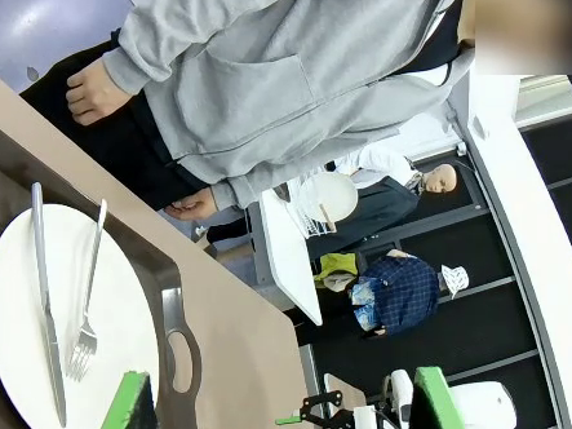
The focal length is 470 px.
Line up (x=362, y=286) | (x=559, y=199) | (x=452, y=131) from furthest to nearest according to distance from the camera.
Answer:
(x=452, y=131)
(x=559, y=199)
(x=362, y=286)

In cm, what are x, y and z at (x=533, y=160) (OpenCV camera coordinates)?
(226.1, -52.1, 387.8)

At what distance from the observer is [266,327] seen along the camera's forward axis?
1.05m

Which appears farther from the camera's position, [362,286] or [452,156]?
[452,156]

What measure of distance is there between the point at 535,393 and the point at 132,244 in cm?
394.8

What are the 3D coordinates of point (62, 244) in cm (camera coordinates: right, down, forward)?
(-22.2, 2.7, 43.0)

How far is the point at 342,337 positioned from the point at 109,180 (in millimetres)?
3958

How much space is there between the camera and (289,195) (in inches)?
70.10

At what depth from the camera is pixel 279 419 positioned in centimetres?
89.6

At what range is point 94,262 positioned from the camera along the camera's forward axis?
45.5 cm

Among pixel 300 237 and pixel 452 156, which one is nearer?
pixel 300 237

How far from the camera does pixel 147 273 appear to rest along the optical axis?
1.990 feet

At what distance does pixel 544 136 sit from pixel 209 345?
418.3cm

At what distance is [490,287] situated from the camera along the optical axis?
12.776 ft

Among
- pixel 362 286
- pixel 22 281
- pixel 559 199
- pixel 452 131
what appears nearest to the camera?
pixel 22 281

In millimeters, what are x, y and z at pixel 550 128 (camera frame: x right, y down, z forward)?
(2491, -847, 3913)

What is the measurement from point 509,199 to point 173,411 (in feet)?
12.94

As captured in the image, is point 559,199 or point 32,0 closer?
point 32,0

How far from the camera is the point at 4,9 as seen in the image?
159.8 cm

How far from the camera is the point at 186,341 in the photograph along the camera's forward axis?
0.66 metres

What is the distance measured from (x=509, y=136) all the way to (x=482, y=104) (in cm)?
46.7

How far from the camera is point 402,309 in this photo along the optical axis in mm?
3125

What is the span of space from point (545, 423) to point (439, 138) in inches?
108.50
